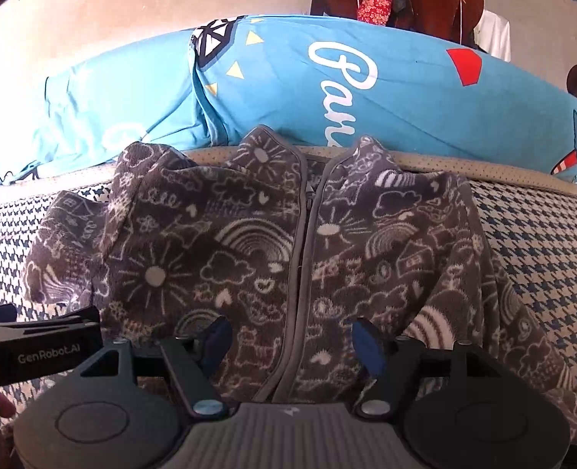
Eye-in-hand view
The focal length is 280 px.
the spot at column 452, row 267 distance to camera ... 15.4 cm
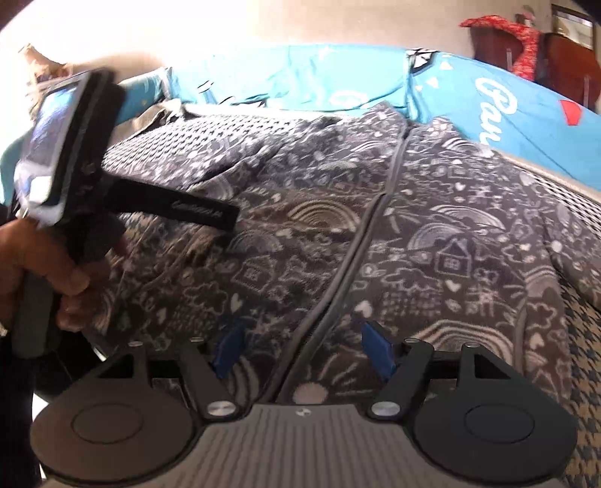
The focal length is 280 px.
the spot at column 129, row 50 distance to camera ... 61.3 cm
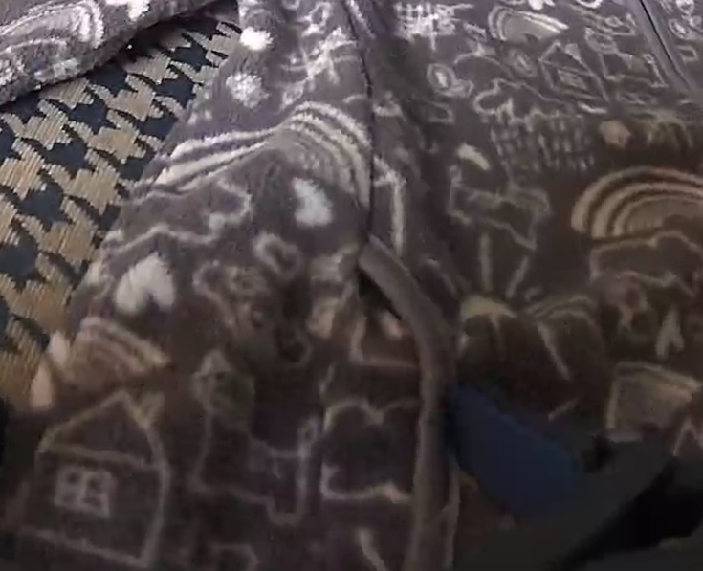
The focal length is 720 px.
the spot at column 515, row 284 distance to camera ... 17.9 cm
